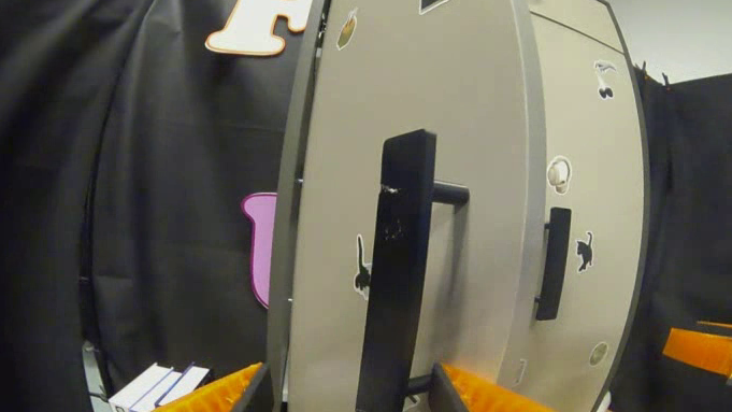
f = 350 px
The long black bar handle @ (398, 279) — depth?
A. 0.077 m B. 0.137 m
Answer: B.
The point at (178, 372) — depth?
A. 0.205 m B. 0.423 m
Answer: B.
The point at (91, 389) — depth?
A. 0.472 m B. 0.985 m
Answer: A.
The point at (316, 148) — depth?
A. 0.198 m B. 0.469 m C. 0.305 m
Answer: C.
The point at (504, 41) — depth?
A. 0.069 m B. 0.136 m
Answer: B.
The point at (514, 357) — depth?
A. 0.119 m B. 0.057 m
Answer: A.
